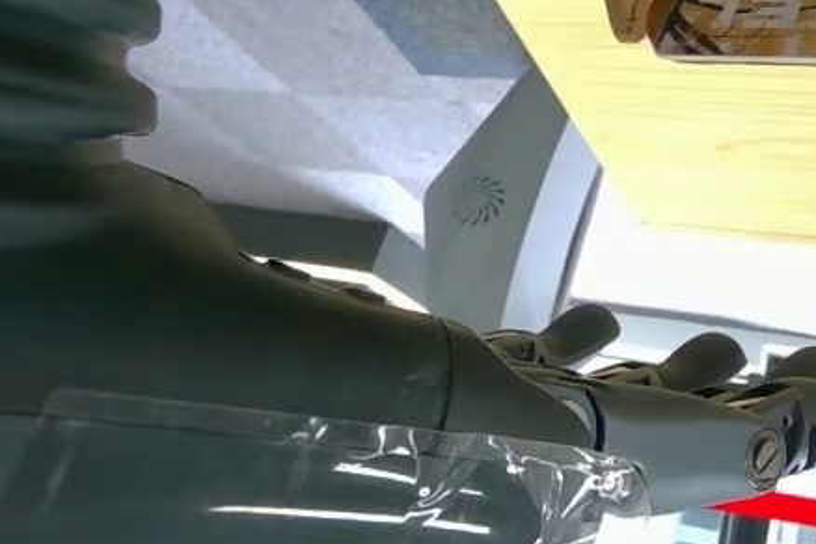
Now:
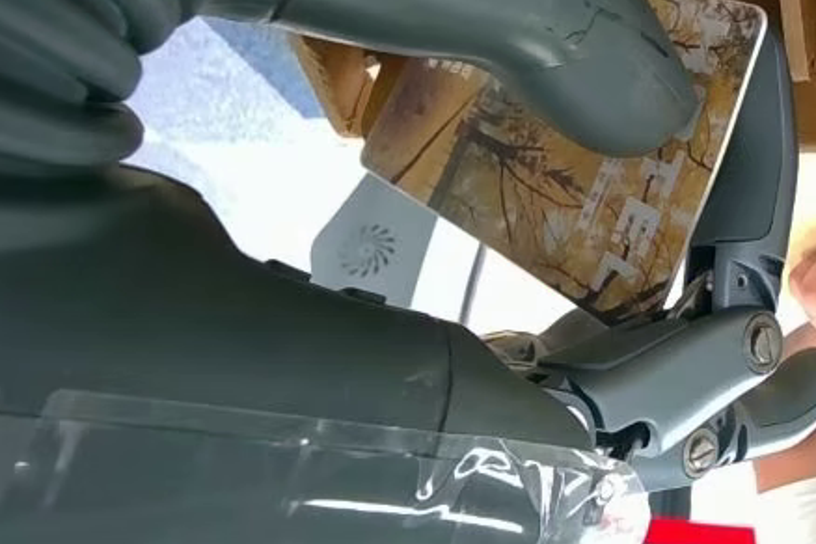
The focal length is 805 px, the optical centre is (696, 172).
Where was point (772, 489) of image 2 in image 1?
out of view
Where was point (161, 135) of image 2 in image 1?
[288, 88]
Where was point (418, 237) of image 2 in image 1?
[526, 191]
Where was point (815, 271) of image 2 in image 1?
out of view
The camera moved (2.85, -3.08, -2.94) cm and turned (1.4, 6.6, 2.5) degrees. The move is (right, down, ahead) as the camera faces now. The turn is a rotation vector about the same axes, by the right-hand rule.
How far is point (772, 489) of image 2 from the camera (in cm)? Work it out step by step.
In image 1: out of view, so can't triangulate
Depth ≈ 76.7 cm
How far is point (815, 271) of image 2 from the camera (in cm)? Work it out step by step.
In image 1: out of view, so can't triangulate
Depth ≈ 54.2 cm
